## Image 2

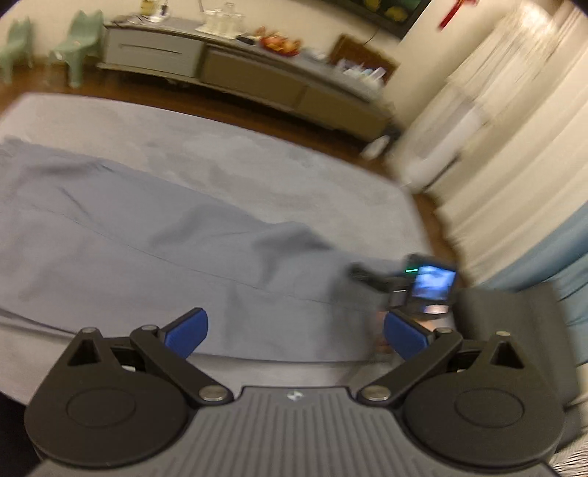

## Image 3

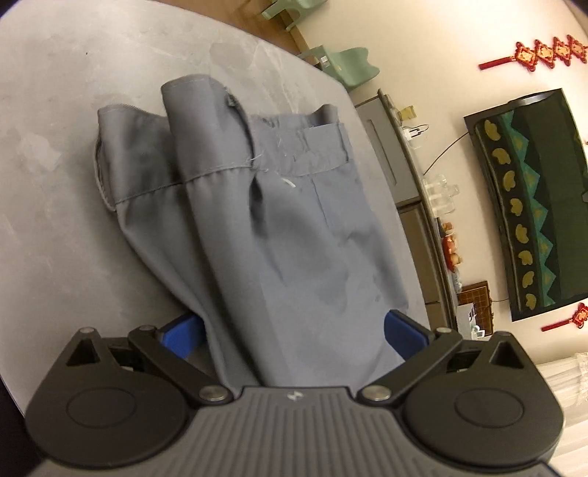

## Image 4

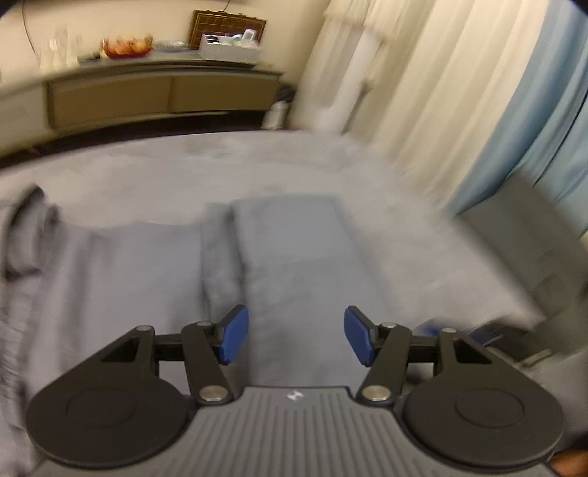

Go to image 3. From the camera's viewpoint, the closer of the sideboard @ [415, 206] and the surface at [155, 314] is the surface at [155, 314].
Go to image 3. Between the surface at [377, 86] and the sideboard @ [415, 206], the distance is 87cm.
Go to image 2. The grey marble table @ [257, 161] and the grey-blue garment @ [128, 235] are 33cm apart.
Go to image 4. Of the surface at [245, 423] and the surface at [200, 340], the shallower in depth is the surface at [245, 423].
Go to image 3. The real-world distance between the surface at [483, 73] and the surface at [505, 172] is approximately 67cm.
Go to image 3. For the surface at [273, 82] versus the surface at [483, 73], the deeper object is the surface at [483, 73].
